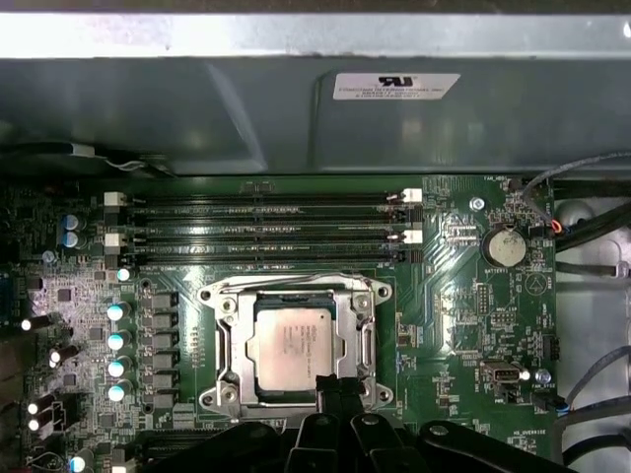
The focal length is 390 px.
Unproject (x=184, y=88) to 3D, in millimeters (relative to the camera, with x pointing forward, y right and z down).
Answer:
(104, -35, -41)

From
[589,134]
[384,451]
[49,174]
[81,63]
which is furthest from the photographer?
[49,174]

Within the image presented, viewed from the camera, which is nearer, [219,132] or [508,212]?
[219,132]

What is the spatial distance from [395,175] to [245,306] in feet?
0.34

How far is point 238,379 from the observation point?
0.20 metres

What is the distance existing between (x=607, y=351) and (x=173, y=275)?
0.25m

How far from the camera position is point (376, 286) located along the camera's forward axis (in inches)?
8.19

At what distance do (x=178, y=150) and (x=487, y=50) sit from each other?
0.14 metres

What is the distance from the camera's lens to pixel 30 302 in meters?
0.20

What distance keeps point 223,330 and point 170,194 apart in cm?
7.7

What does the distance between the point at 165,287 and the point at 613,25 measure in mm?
201

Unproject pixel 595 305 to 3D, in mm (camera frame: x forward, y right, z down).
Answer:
(229, 166, 38)

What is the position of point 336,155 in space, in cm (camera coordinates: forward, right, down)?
(17.4, 0.9, -3.9)

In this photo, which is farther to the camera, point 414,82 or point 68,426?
point 68,426

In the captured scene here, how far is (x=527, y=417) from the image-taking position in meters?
0.21

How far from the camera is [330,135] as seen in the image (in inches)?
5.60

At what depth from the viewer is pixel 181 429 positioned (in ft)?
0.67

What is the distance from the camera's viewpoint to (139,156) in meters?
0.18

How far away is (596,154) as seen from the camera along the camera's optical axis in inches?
6.81

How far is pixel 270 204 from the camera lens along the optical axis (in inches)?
8.12

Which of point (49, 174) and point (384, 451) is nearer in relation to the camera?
point (384, 451)

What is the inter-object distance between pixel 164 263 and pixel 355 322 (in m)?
0.10

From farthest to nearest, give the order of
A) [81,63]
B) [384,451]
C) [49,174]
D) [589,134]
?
[49,174], [589,134], [384,451], [81,63]
